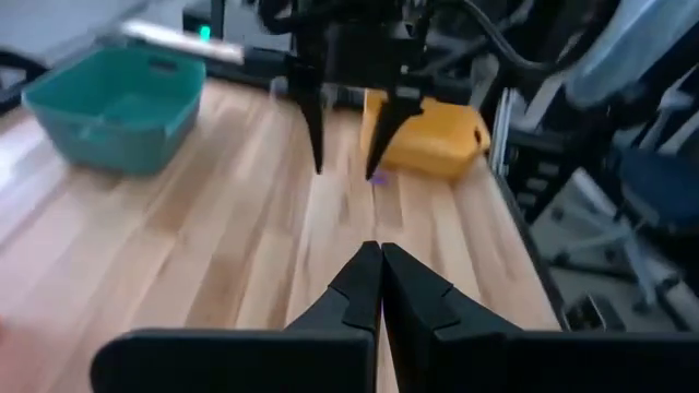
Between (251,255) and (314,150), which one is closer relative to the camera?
(314,150)

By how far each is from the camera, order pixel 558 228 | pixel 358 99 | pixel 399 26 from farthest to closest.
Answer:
pixel 558 228 > pixel 358 99 > pixel 399 26

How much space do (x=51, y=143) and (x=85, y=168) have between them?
42 millimetres

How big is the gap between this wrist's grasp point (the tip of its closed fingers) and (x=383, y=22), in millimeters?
199

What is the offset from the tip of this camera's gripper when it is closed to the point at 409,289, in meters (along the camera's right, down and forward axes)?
(0.002, 0.000, -0.036)

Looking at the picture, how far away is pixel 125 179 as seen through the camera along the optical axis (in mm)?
428

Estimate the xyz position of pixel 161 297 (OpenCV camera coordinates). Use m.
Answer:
(-0.179, 0.092, 0.329)

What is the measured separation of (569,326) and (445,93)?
0.31 metres

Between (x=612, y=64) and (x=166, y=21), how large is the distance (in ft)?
11.22

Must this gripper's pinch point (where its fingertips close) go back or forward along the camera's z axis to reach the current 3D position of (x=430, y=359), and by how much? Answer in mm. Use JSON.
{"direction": "back", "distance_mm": 49}

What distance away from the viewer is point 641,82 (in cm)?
64.3

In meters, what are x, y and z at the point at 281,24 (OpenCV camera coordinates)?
(-0.055, -0.135, 0.273)

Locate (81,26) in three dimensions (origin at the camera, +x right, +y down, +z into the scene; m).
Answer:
(-2.024, -1.292, 2.619)

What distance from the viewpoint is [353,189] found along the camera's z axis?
1.688 feet

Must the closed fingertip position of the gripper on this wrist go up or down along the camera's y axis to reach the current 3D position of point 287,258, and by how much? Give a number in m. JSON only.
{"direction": "down", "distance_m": 0.047}

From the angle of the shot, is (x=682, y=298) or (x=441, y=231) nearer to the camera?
(x=441, y=231)

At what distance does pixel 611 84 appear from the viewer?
7.178 feet

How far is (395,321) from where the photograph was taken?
8.3 centimetres

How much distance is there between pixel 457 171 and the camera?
0.57 meters

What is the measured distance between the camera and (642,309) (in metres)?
1.70

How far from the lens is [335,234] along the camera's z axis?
44.1cm

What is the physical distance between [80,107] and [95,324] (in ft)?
1.02

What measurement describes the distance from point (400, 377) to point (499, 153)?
63.8 cm

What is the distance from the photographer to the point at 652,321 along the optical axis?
1.65 metres

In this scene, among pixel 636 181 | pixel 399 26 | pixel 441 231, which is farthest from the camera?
pixel 636 181

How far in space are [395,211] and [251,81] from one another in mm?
388

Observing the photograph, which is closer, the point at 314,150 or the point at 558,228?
the point at 314,150
